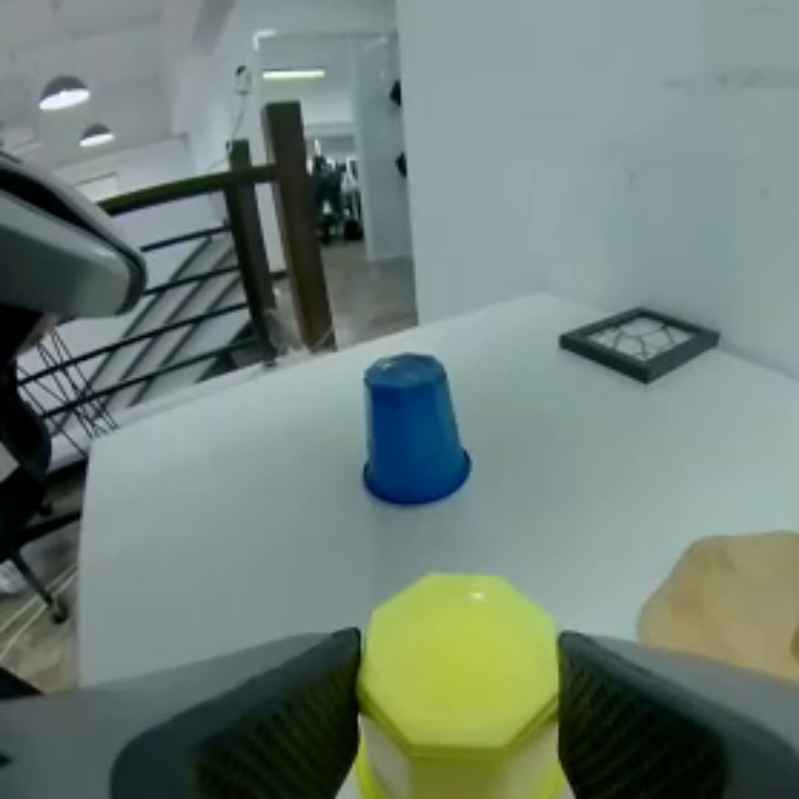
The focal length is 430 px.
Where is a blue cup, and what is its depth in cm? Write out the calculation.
Location: (416, 456)
Opposite edges: (418, 356), (418, 502)
Size in the image = 502 - 356 = 146 px
Physical size ≈ 9.1 cm
Depth = focal length × physical size / size in the image = 430 × 9.1 / 146 = 26.8 cm
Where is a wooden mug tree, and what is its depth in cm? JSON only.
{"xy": [771, 602], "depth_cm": 18.0}
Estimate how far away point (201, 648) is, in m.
0.189
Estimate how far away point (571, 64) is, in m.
0.446
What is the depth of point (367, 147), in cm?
394.4
